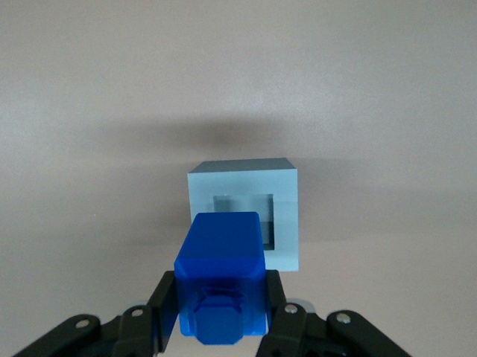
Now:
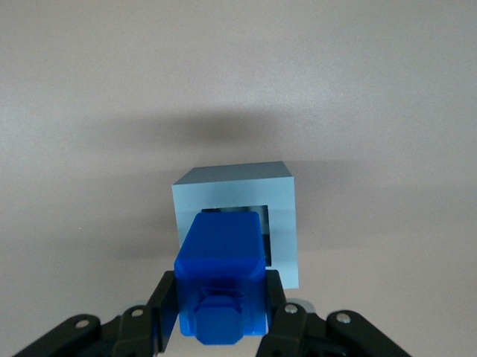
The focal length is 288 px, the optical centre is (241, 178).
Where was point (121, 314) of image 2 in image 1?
on the gripper
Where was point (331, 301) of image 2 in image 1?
[327, 291]
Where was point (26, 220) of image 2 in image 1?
[43, 207]
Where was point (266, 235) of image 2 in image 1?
[270, 222]
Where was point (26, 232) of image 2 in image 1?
[43, 218]
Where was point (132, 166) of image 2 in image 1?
[146, 158]
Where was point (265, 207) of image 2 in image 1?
[271, 195]
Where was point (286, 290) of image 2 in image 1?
[286, 279]
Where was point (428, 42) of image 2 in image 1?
[421, 54]
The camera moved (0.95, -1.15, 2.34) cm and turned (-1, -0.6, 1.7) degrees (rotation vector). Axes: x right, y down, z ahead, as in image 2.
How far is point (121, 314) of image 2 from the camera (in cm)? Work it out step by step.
Same point in image 1: it moves with the camera, so can't triangulate
Depth ≈ 10.5 cm
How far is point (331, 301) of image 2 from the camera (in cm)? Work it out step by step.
Same point in image 1: (327, 291)
Lens distortion: small
Without the rotation = (327, 291) rotated by (1, 0.6, -1.7) degrees = (333, 283)
Disparity in y = 283 − 301 = -18 px
Pixels from centre = 283 − 178 = 105 px
Depth = (focal length × move down − pixels from centre × move ahead) / disparity = (288 × (-1.15) − 105 × 2.34) / (-18) = (-331.2 − 245.7) / (-18) = -576.9 / (-18) = 32.0 cm
